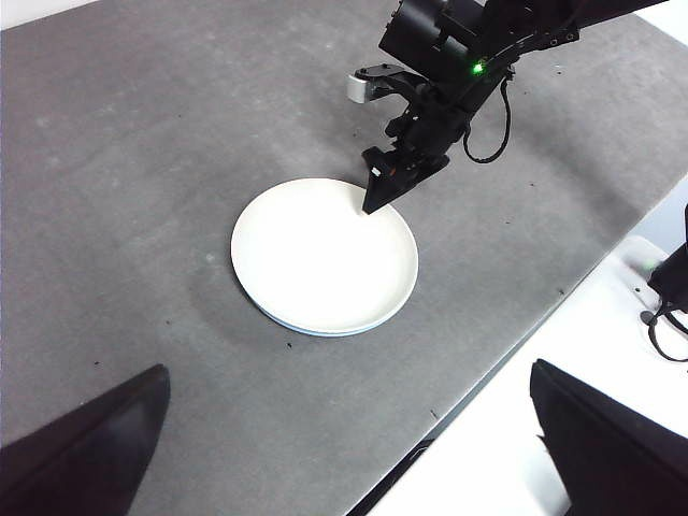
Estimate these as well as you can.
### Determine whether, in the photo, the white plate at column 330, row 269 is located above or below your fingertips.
Above

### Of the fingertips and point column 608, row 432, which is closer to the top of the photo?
The fingertips

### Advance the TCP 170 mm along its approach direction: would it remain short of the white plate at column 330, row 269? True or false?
True

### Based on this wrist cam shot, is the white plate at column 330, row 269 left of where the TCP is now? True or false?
True

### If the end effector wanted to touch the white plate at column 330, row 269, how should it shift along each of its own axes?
Left 25 mm, down 128 mm, forward 394 mm

